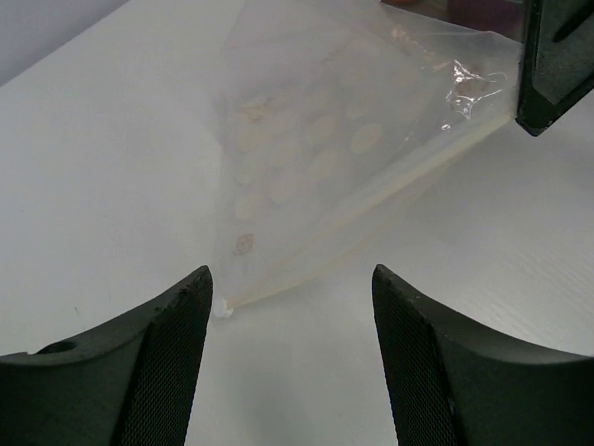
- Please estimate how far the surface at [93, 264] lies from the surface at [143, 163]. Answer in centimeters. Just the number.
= 12.0
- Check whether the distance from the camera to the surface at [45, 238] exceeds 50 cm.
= no
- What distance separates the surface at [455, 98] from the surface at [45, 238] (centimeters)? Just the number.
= 43.8
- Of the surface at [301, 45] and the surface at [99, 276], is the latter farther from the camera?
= no
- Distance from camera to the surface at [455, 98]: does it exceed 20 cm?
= yes
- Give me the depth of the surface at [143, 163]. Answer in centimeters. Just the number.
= 42.3
